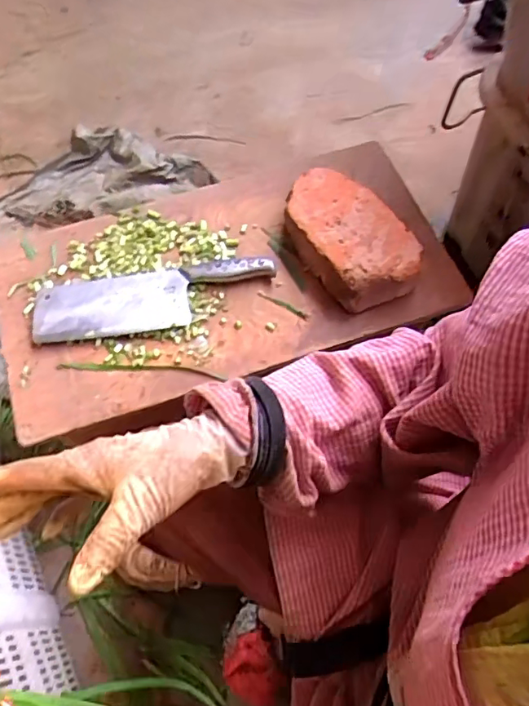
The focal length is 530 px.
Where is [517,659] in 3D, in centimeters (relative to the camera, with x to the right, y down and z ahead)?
(10.0, 12.1, 20.6)

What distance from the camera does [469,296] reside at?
704mm

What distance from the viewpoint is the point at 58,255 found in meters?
0.737

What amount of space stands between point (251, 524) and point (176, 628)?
1.611 feet

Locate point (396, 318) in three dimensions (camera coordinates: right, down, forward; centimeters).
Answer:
(16.9, -4.4, 68.1)

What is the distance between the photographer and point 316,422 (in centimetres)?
35.2

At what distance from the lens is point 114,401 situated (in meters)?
0.633

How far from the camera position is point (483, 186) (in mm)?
922

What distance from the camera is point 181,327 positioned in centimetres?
67.0

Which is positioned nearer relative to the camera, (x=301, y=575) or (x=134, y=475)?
(x=134, y=475)

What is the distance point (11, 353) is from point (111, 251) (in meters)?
0.185

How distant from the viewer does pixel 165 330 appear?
0.666 m

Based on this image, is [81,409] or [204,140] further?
[204,140]

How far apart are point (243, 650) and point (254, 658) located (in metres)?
0.015

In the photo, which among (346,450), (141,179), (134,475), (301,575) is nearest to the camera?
(134,475)

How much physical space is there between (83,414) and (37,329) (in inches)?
5.21

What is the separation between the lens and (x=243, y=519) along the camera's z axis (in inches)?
17.81

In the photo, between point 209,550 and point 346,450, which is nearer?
point 346,450

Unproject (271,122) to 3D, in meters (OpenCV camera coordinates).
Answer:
(0.017, -0.543, 1.264)

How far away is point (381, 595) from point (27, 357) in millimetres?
498

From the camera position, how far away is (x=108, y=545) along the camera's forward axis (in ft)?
0.931

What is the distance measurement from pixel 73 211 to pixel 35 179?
0.152 metres

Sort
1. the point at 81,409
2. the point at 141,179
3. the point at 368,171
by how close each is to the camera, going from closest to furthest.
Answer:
1. the point at 81,409
2. the point at 368,171
3. the point at 141,179
